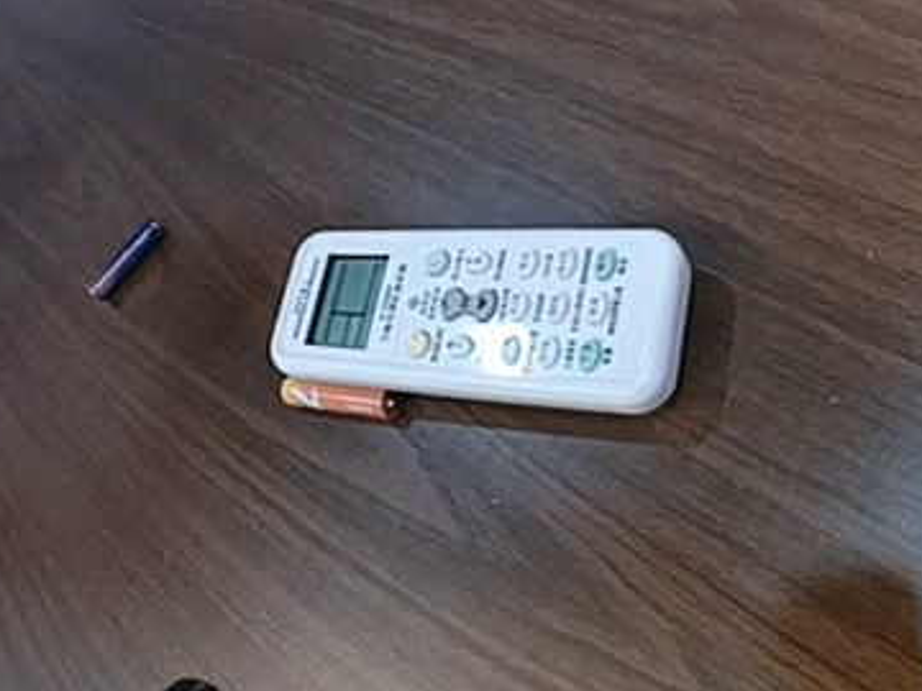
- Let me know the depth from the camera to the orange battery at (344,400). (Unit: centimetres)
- 25.9 centimeters
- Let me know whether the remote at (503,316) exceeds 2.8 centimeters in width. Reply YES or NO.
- YES
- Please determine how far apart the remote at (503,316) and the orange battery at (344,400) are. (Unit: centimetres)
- 6.3 centimeters
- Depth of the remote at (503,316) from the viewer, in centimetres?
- 23.6 centimeters
